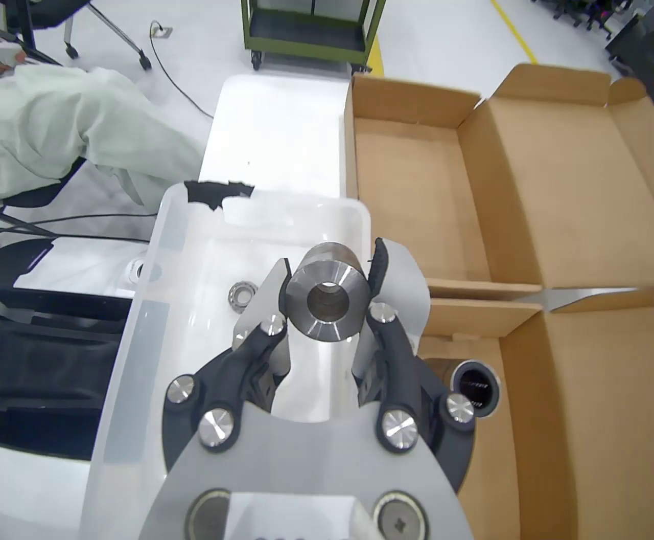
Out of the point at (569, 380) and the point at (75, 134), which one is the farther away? the point at (75, 134)
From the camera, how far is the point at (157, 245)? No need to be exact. 21 centimetres
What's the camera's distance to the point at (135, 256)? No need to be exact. 52 centimetres
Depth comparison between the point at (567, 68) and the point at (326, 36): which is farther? the point at (326, 36)
